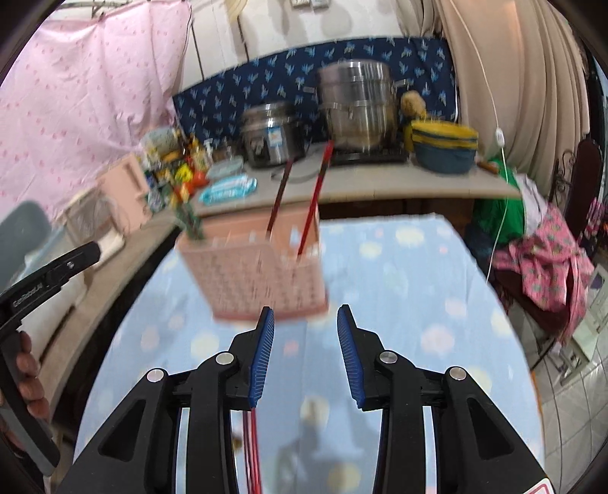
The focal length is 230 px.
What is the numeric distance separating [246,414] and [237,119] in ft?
4.075

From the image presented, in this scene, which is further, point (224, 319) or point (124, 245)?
point (124, 245)

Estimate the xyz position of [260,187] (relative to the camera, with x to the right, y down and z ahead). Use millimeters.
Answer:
(-148, -223, 740)

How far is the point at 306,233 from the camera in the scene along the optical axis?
1.014 feet

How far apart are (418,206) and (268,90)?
858 mm

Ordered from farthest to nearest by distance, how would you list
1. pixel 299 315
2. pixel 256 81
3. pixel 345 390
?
pixel 256 81 → pixel 299 315 → pixel 345 390

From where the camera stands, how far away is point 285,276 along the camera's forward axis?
289mm

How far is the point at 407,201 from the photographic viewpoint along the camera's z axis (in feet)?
2.235

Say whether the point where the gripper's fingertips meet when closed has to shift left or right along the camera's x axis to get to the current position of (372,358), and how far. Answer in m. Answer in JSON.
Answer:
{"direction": "right", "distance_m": 0.023}

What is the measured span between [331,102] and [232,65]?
0.738m

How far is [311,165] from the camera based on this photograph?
0.830m

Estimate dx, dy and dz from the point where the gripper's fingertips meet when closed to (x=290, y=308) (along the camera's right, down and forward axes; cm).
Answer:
(-2.3, 3.7, 19.4)

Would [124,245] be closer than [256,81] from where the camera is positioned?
Yes

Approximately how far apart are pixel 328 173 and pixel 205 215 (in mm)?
415

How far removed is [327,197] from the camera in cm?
60.7

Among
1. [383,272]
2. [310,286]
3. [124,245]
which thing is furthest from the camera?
[124,245]

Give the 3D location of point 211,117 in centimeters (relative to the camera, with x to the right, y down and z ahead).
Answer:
(-50.6, -73.9, 103.8)

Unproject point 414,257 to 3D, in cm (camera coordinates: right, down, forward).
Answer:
(19.7, 0.4, 39.6)

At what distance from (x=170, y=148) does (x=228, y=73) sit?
50.2cm

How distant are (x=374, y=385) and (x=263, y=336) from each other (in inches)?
1.95

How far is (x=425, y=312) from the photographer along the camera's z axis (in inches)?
11.86

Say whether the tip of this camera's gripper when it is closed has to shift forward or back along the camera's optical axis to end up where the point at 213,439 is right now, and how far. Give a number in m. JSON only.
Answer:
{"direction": "back", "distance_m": 0.087}

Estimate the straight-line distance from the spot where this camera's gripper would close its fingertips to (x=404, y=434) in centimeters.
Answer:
9.0

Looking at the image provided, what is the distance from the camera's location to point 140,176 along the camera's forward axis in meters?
0.586

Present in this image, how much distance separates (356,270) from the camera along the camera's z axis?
39.5 centimetres

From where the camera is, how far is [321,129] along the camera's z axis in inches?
41.08

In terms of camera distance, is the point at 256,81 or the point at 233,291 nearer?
the point at 233,291
